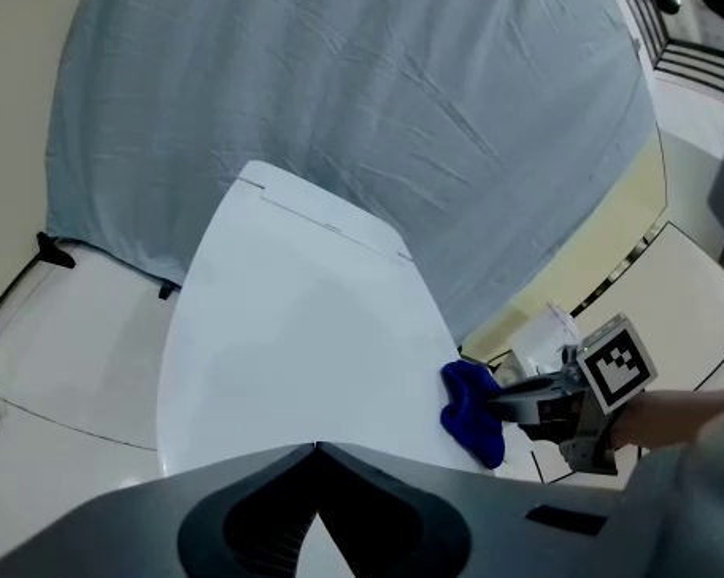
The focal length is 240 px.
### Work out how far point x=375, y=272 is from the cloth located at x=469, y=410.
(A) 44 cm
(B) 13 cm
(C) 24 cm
C

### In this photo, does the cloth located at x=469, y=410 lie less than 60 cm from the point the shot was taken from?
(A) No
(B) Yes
B

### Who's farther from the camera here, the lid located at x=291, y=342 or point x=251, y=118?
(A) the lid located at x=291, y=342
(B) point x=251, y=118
B

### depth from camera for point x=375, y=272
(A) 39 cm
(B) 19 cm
A

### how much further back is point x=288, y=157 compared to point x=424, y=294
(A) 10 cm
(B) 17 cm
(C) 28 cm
A

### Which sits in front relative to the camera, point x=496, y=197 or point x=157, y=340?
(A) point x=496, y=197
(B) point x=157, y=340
B

